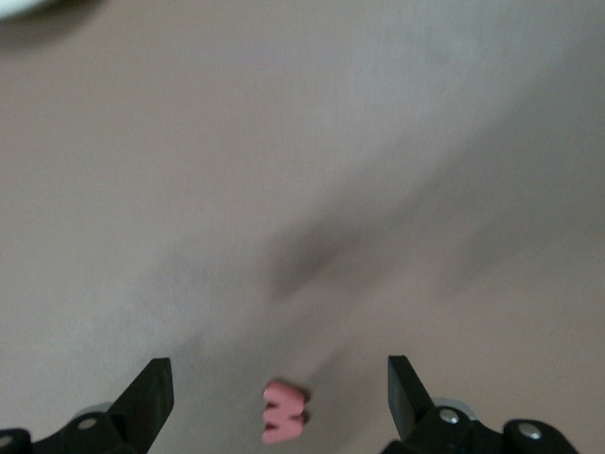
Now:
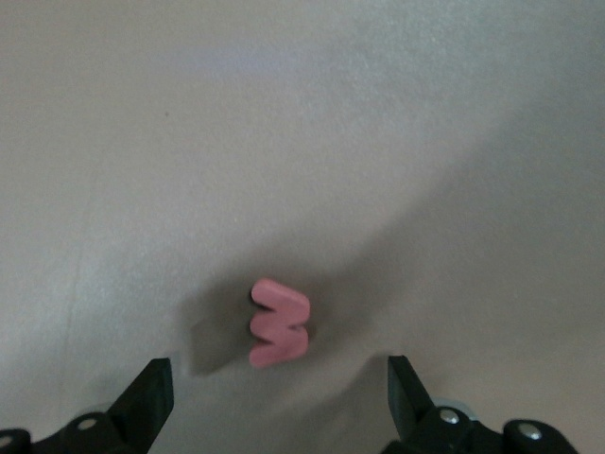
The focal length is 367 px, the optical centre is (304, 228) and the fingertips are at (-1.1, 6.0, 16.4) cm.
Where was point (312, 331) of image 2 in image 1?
[308, 417]
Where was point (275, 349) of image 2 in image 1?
[280, 432]
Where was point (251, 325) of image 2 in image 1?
[263, 417]
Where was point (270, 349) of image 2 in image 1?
[277, 432]
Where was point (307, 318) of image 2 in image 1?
[303, 409]
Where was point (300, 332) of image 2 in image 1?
[297, 420]
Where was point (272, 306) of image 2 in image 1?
[278, 404]
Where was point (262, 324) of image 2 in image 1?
[270, 415]
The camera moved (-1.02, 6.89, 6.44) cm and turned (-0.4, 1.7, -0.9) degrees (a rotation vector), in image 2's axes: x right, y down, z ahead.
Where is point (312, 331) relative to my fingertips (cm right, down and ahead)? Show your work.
Match in image 1: (308, 417)
Lens distortion: small
With the camera's turn undone = (308, 417) rotated by (0.4, -1.7, 0.9) degrees = (294, 414)
Parallax in y = 414 - 331 = 83 px
Pixels from centre = 414 - 228 = 186 px
Depth = (focal length * move down - pixels from centre * move ahead) / parallax = (367 * 6.89 - 186 * 6.44) / 83 = (2528.63 - 1197.84) / 83 = 1330.79 / 83 = 16.0 cm
Right of the camera = (x - centre x) * depth / focal length = (312 - 304) * 16.0 / 367 = 0.3 cm
Down from the camera = (y - centre y) * depth / focal length = (331 - 228) * 16.0 / 367 = 4.5 cm
Offset = (right, down, depth) - fingertips = (0.3, 4.5, 16.0) - (-1.1, 6.0, 16.4) = (1.4, -1.5, -0.4) cm
Between the fingers? maybe
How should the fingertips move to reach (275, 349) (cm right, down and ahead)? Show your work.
Match in image 1: (280, 432)
Lens distortion: small
With the camera's turn undone = (280, 432) rotated by (0.4, -1.7, 0.9) degrees = (266, 429)
Parallax in y = 429 - 349 = 80 px
Pixels from centre = 429 - 228 = 201 px
Depth = (focal length * move down - pixels from centre * move ahead) / parallax = (367 * 6.89 - 201 * 6.44) / 80 = (2528.63 - 1294.44) / 80 = 1234.19 / 80 = 15.4 cm
Right of the camera = (x - centre x) * depth / focal length = (275 - 304) * 15.4 / 367 = -1.2 cm
Down from the camera = (y - centre y) * depth / focal length = (349 - 228) * 15.4 / 367 = 5.1 cm
Offset = (right, down, depth) - fingertips = (-1.2, 5.1, 15.4) - (-1.1, 6.0, 16.4) = (-0.1, -0.9, -1.0) cm
Between the fingers? yes
